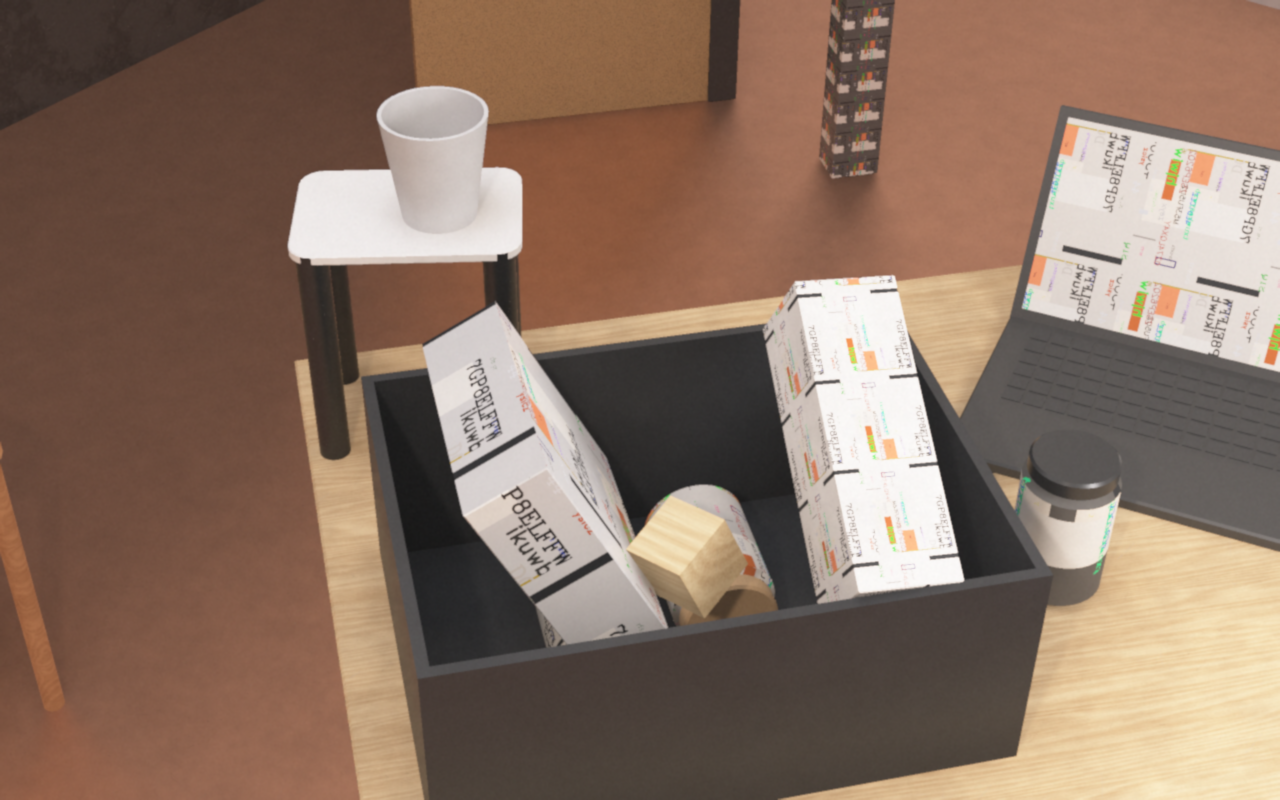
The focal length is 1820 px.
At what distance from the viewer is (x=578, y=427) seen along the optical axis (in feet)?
4.23

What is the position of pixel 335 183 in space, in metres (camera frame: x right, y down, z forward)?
(-0.243, -0.172, 1.446)

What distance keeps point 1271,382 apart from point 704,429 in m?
0.52

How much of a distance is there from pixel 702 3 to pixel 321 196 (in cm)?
239.3

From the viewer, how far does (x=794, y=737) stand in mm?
1176

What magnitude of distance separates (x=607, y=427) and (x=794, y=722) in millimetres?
299

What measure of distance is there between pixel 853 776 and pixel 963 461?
0.741ft

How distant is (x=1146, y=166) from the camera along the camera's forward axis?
5.142 ft

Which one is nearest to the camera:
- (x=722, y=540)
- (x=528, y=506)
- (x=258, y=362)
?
(x=528, y=506)

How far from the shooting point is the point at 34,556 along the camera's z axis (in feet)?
8.93

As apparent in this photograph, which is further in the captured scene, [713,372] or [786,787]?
[713,372]

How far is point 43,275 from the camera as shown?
3312 millimetres

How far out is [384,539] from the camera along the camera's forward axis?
50.10 inches

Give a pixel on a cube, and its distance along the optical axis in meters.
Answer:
[688,556], 1.168 meters

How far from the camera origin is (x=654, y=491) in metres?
1.42

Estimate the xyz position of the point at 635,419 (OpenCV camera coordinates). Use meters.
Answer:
(-0.003, 0.015, 1.366)

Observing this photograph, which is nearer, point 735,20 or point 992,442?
point 992,442

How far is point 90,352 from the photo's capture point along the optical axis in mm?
3127
